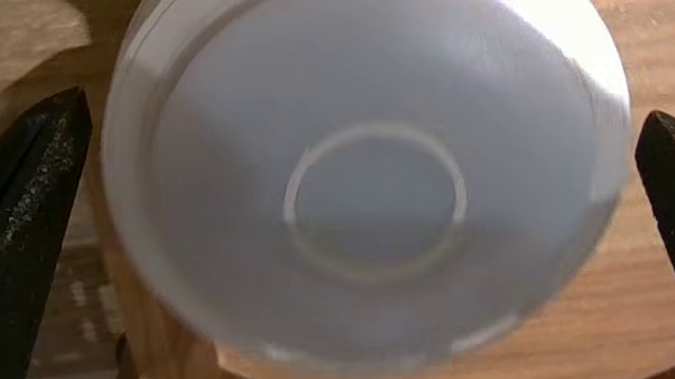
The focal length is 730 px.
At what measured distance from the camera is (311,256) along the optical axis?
0.111 metres

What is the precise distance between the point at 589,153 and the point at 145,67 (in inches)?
2.60

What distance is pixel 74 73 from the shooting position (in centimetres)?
14.9

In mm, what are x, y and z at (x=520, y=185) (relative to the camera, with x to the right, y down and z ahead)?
(27, -1, 109)

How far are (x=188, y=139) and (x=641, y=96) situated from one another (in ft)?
0.335

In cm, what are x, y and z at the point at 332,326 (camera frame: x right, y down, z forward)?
(-0.1, 2.1, 11.6)

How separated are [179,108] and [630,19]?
97 millimetres

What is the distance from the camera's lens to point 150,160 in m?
0.108

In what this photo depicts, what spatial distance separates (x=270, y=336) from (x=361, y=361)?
15 millimetres

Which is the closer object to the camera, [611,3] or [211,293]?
[211,293]

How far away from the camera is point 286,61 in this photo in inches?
3.96

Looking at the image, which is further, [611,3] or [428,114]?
[611,3]

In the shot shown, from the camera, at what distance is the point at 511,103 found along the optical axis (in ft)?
0.339

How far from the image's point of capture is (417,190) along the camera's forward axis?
0.352 ft

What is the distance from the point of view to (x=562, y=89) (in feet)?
0.339

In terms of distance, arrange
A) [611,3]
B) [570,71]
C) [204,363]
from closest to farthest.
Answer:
[570,71], [611,3], [204,363]

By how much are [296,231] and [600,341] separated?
0.843ft

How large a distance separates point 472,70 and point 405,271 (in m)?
0.032

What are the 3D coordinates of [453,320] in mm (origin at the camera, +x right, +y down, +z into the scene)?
(18, 20, 117)

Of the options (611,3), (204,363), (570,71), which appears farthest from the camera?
(204,363)

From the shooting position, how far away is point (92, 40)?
0.480 feet

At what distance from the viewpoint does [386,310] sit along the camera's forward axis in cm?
11.6

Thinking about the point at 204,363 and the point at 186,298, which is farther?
the point at 204,363
